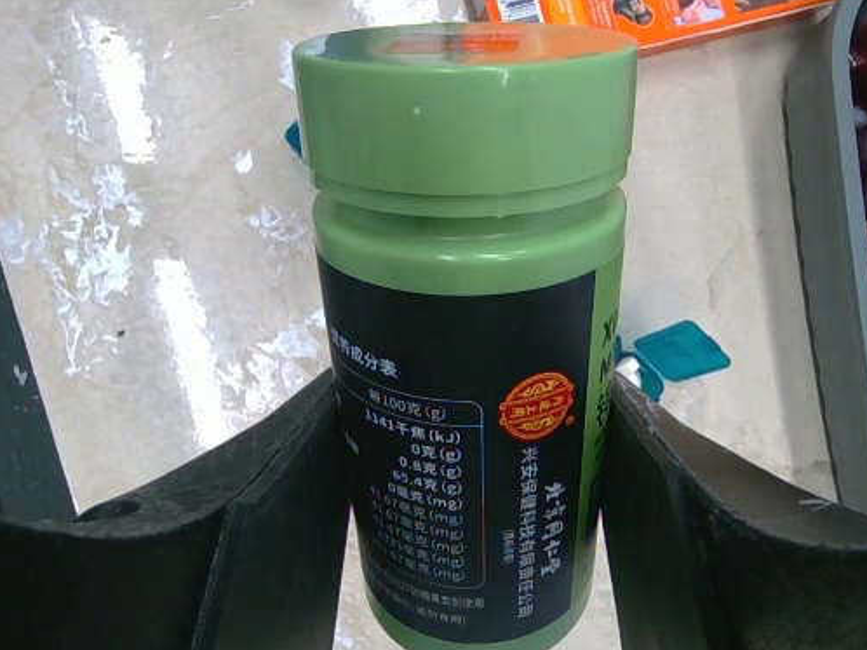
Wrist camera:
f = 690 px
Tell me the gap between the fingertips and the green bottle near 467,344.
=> 2.2 in
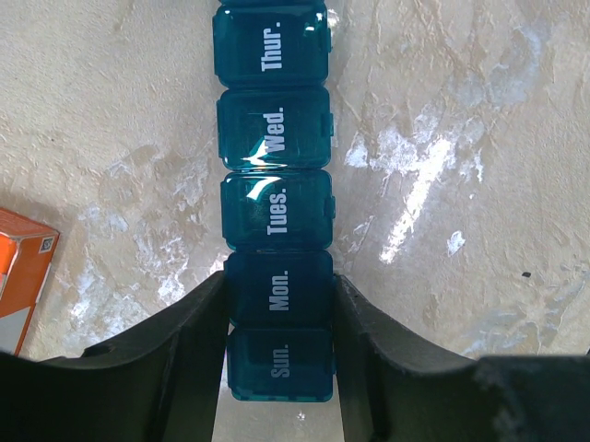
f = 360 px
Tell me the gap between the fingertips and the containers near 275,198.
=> 1.5 in
